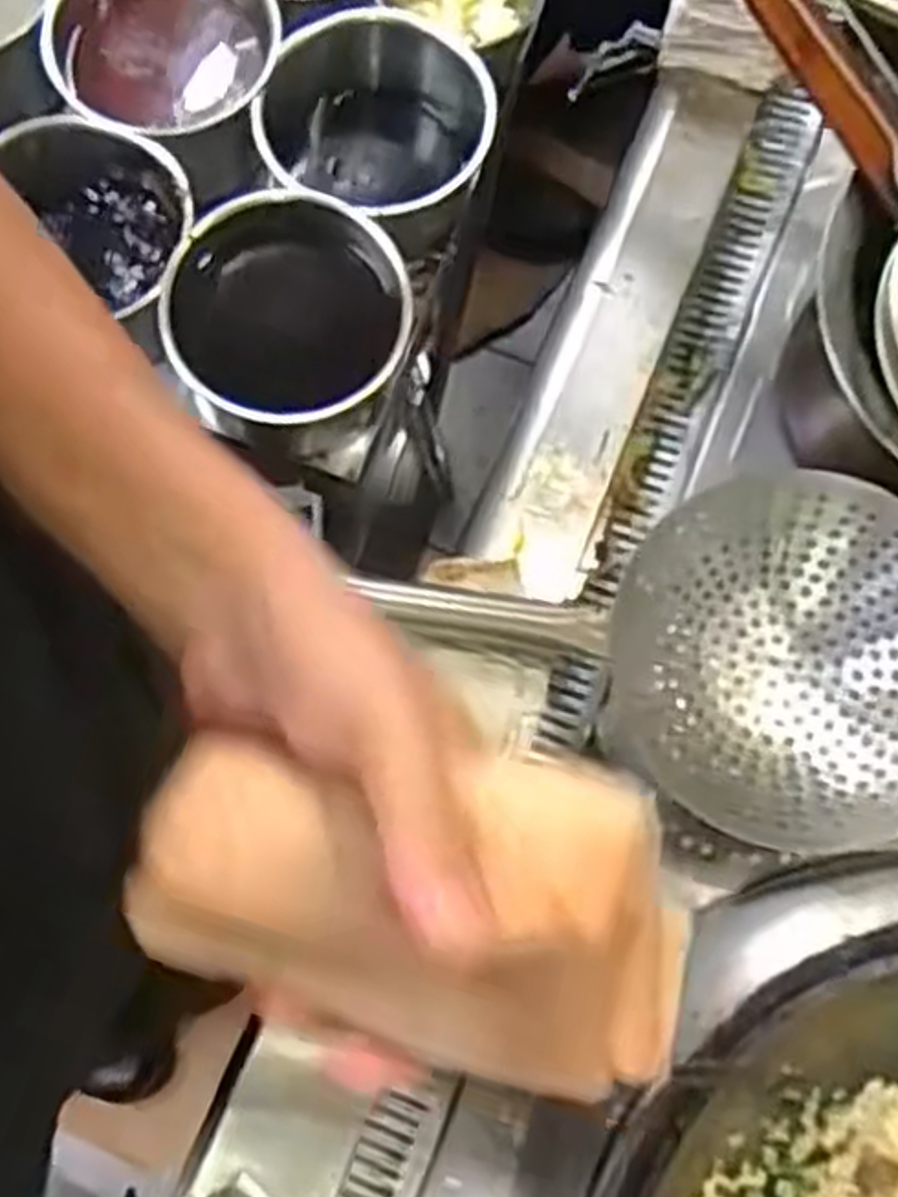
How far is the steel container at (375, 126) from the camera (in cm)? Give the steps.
Opposite edges: (251, 116), (498, 116)
Real span ≈ 17.5 cm
Apparent span = 498 − 251 = 247 px
Focal length ≈ 1200 px
Distance = focal length × real span / apparent span = 1200 × 17.5 / 247 = 85.0 cm
